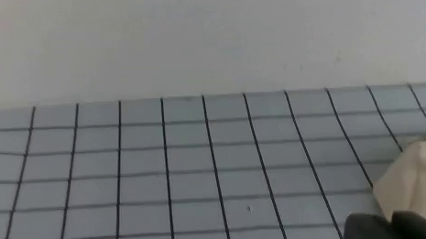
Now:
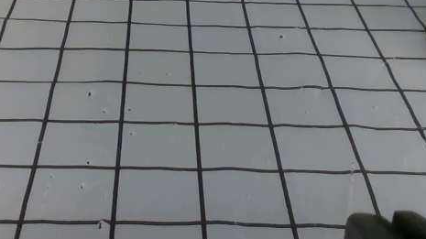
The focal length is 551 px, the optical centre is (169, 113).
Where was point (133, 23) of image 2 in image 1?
[121, 204]
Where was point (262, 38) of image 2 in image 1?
[232, 210]
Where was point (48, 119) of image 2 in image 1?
out of view
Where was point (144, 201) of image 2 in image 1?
out of view
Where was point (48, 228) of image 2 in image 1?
out of view
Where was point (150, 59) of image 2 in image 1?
out of view
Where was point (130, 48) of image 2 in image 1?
[120, 235]
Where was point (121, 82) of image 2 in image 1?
out of view
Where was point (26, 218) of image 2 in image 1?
out of view
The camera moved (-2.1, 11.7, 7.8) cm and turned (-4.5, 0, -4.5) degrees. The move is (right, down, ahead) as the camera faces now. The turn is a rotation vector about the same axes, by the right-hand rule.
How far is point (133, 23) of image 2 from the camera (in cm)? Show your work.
Same point in image 1: (121, 204)
Lens distortion: small
With the camera's turn undone = (121, 204) rotated by (4.5, 0, 4.5) degrees = (116, 156)
Shift in y = 156 - 23 = 133 px
Pixels from centre = 156 - 113 = 43 px
Depth = (focal length · move down - pixels from centre · move ahead) / shift = (551 · 11.7 - 43 · 7.8) / 133 = (6446.7 - 335.4) / 133 = 6111.3 / 133 = 45.9 cm
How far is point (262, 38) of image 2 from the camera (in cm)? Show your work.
Same point in image 1: (232, 210)
Lens distortion: small
With the camera's turn undone = (232, 210) rotated by (4.5, 0, 4.5) degrees = (225, 171)
Shift in y = 171 - 38 = 133 px
Pixels from centre = 171 - 113 = 58 px
Depth = (focal length · move down - pixels from centre · move ahead) / shift = (551 · 11.7 - 58 · 7.8) / 133 = (6446.7 - 452.4) / 133 = 5994.3 / 133 = 45.1 cm
